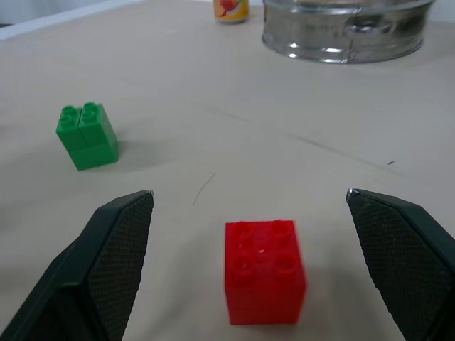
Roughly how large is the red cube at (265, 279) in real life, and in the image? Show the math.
Physical size: about 4.3 cm
Endpoints: (264, 222), (266, 323)
Size in the image = sqrt((266 - 264)^2 + (323 - 222)^2) = 101 px
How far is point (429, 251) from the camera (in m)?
0.06
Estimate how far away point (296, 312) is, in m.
0.11
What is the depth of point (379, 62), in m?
0.32
